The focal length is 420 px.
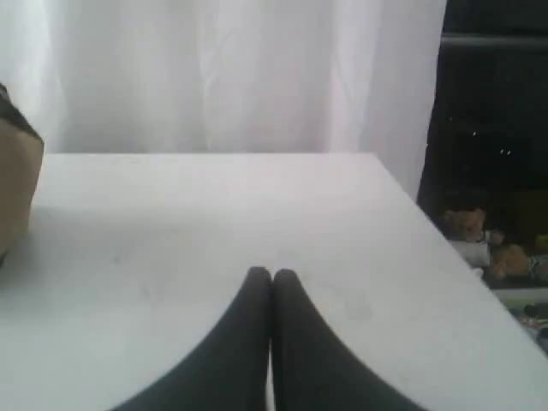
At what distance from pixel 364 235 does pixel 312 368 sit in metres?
0.457

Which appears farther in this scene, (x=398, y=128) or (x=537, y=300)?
(x=537, y=300)

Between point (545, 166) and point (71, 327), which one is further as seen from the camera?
point (545, 166)

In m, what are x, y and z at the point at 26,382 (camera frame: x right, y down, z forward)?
(-0.184, 0.146, 0.318)

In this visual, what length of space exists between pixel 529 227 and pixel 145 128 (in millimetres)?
1497

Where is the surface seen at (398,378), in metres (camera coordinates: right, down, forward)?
(0.097, 0.148, 0.330)

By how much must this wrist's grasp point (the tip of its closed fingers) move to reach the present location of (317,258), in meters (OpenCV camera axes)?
(0.050, 0.047, 0.350)

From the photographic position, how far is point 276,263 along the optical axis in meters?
0.460

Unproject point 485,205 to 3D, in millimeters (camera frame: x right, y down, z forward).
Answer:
(873, 74, 1743)

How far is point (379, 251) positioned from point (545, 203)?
165.3 cm

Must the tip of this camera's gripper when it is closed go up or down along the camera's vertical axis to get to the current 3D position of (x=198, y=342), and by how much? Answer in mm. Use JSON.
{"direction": "down", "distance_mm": 99}

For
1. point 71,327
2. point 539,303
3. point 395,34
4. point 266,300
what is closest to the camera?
point 266,300

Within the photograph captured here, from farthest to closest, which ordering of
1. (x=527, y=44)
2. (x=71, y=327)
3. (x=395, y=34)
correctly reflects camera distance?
1. (x=527, y=44)
2. (x=395, y=34)
3. (x=71, y=327)

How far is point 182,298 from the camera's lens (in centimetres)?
40.5

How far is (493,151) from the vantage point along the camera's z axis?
184.2 cm

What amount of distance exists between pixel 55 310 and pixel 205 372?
1.242 feet

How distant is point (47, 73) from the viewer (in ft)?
2.436

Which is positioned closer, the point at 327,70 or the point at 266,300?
the point at 266,300

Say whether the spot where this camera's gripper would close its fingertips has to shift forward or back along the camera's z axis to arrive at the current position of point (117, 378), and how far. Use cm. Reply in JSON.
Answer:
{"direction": "forward", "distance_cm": 20.4}

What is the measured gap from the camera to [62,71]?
741 mm

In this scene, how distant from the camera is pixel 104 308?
0.390 metres

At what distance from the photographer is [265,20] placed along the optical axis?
0.726m

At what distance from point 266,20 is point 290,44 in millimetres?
58

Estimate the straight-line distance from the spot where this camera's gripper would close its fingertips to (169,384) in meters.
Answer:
0.057

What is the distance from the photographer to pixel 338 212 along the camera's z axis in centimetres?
56.6

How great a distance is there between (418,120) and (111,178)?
53.8 centimetres

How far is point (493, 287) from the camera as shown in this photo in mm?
1394
